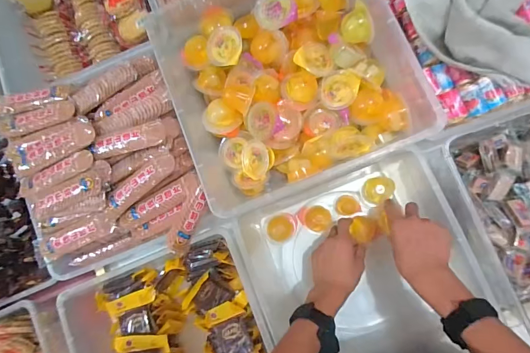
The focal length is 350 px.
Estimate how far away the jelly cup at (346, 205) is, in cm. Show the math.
Opposite edges: (334, 205), (360, 205)
Real size ≈ 4.6 cm
Size in the image = 360 - 334 = 26 px
Depth = focal length * real size / size in the image = 350 * 4.6 / 26 = 61.9 cm
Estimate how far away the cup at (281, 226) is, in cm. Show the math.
Opposite edges: (266, 228), (296, 227)
Real size ≈ 5.5 cm
Size in the image = sqrt((296 - 266)^2 + (228 - 227)^2) = 30 px
Depth = focal length * real size / size in the image = 350 * 5.5 / 30 = 64.2 cm
